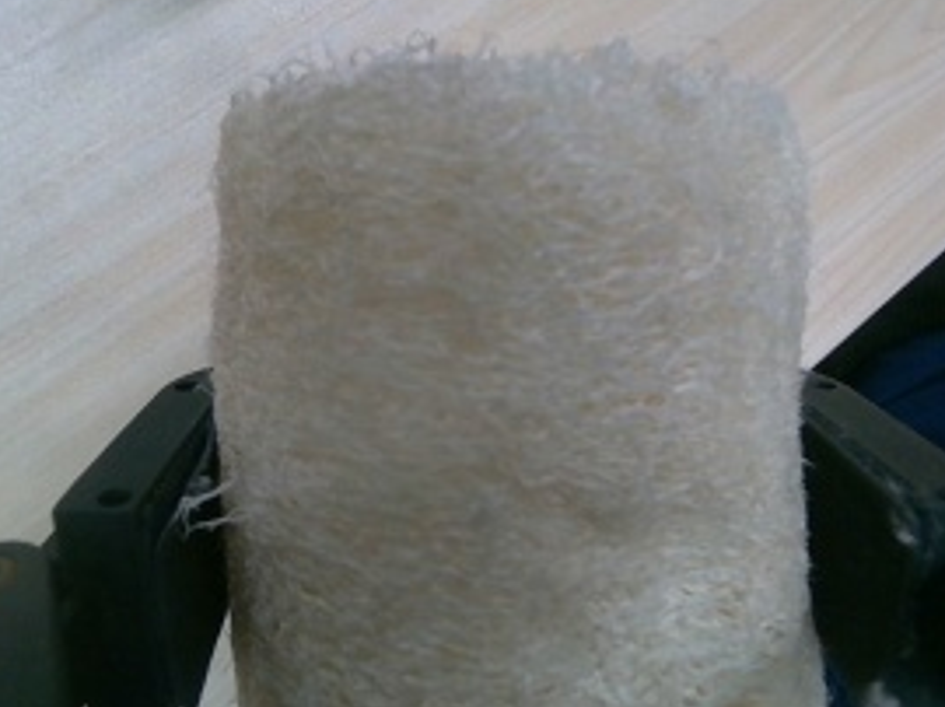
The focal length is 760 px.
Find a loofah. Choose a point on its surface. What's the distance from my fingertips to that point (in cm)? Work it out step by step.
Where the fingertips would meet: pixel (488, 414), depth ~ 11.4 cm
Loofah: pixel (505, 435), depth ~ 6.4 cm
Ahead = object depth - fingertip depth = 6.4 - 11.4 = -5.0 cm
Right of the fingertips ~ -0.3 cm
Down from the fingertips ~ -0.1 cm
Total distance = sqrt(ahead**2 + right**2 + down**2) = sqrt((-5.0)**2 + (-0.3)**2 + (-0.1)**2) = 5.0 cm
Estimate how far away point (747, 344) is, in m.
0.067
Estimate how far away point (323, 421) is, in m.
0.067
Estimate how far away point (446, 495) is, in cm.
6.5
